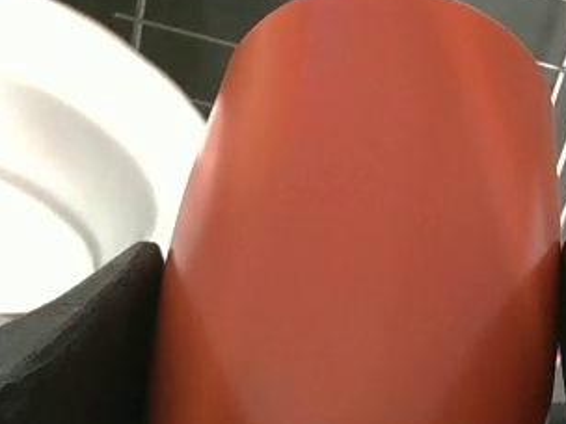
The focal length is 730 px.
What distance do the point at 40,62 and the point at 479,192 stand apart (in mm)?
183

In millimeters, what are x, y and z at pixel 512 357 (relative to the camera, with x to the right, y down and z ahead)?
(35, 22, 110)

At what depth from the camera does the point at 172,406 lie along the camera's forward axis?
0.372 feet

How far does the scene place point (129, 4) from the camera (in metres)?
0.364

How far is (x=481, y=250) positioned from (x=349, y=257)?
0.022 meters

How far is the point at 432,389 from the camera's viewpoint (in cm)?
10.2

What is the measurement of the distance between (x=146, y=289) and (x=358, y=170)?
0.041 m

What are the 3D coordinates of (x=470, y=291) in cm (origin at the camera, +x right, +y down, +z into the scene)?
(2.9, 1.2, 11.0)

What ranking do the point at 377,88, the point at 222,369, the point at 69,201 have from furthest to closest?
1. the point at 69,201
2. the point at 377,88
3. the point at 222,369

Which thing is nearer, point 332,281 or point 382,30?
point 332,281

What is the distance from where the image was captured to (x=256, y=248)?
0.116 m

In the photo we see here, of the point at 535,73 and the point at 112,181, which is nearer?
the point at 535,73

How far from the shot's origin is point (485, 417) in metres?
0.104

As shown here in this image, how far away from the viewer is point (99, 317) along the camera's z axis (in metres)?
0.109

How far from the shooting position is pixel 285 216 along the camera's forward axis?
0.386 feet

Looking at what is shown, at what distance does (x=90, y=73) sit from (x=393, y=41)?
0.495 feet

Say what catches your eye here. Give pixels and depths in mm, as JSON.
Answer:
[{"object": "orange cup", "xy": [356, 283], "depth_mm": 108}]

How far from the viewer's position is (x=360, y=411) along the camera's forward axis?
3.92 inches
